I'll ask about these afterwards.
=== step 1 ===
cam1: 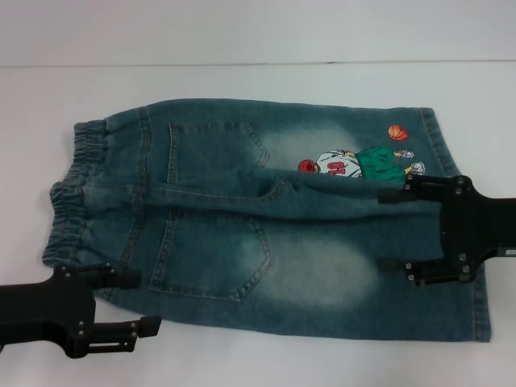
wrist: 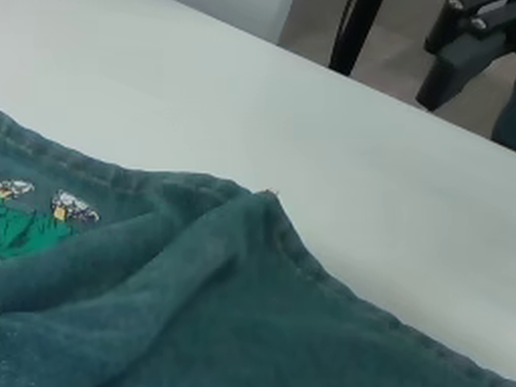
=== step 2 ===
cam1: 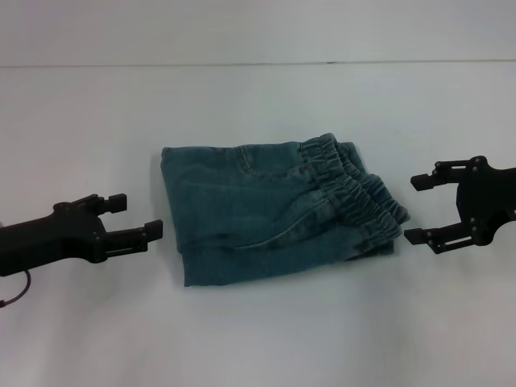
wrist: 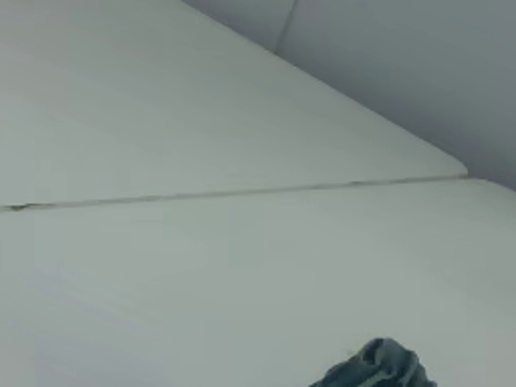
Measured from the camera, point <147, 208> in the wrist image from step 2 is 621 millimeters away.
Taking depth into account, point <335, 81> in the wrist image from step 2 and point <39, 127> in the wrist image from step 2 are 423 millimeters apart.
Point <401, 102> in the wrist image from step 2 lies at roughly 1017 millimeters from the camera.
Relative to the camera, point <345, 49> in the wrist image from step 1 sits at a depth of 1729 millimeters.
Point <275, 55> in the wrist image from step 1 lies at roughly 873 millimeters from the camera.
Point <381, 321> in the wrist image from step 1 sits 539 millimeters from the camera.
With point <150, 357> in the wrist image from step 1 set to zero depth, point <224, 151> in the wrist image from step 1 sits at 223 millimeters.
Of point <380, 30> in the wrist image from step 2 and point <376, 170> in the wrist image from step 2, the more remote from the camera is point <380, 30> in the wrist image from step 2.
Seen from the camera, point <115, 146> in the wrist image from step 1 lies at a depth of 630 millimeters.
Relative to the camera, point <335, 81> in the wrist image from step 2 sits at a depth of 1046 millimeters.
